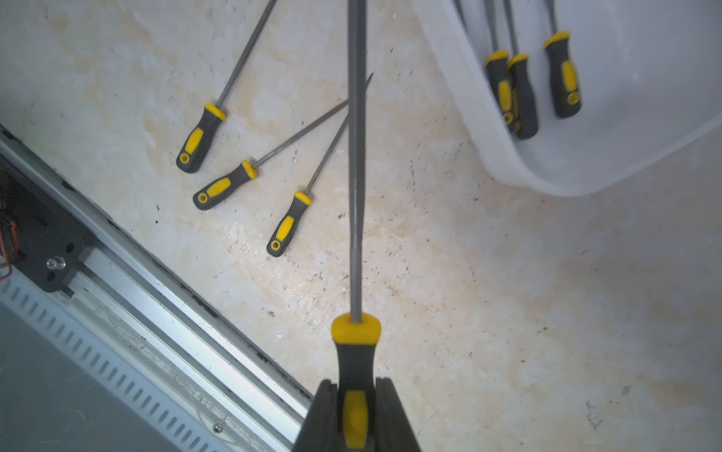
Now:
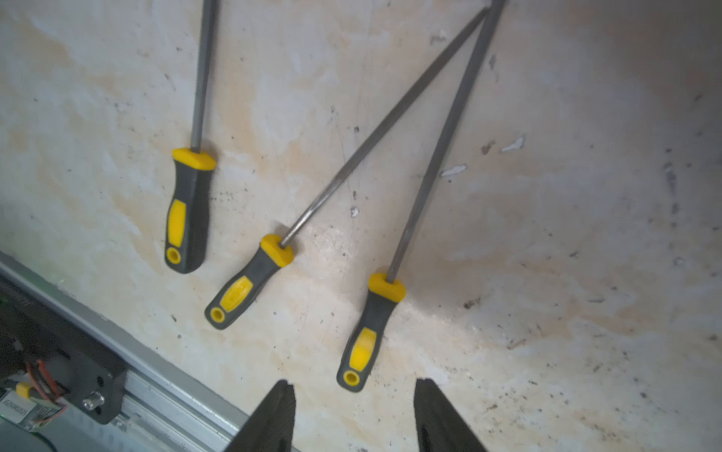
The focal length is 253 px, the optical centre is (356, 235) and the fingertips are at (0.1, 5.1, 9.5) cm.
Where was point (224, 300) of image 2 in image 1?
[210, 189]
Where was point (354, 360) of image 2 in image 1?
[279, 234]
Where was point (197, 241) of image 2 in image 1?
[200, 156]
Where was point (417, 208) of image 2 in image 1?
[322, 163]
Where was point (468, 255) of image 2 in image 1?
[343, 190]
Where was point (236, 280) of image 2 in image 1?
[221, 179]
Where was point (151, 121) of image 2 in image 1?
[192, 86]
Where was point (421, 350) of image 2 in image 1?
[315, 241]
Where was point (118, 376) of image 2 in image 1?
[84, 248]
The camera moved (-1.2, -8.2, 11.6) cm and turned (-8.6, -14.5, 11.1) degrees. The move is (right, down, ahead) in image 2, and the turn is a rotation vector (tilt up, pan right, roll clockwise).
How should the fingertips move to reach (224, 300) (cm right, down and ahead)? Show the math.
Same point in image 1: (210, 189)
Lens distortion: small, but non-square pixels can throw off triangulation
Depth ≈ 12.8 cm
Right of the camera ≈ -6.7 cm
Down from the camera ≈ 3.0 cm
Offset = (right, down, depth) − fingertips = (-6.7, 3.0, 12.8) − (0.1, 5.1, 9.5) = (-6.8, -2.1, 3.3) cm
Would closing now pinch that exact spot? no
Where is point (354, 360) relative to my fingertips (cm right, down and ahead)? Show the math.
Same point in image 1: (279, 234)
Lens distortion: small
Without the rotation = (279, 234) rotated by (8.6, 14.5, -11.1) degrees = (342, 205)
Shift in y = 205 − 360 = -155 px
Pixels from centre = 205 − 235 = -30 px
Depth = (focal length × move down − pixels from centre × move ahead) ÷ shift = (253 × (-8.2) − (-30) × 11.6) ÷ (-155) = (-2074.6 − (-348)) ÷ (-155) = -1726.6 ÷ (-155) = 11.1 cm
Right of the camera ≈ -0.1 cm
Down from the camera ≈ 5.1 cm
Offset = (right, down, depth) − fingertips = (-0.1, 5.1, 11.1) − (0.1, 5.1, 9.5) = (-0.2, 0.0, 1.6) cm
Would closing now pinch that exact spot? maybe
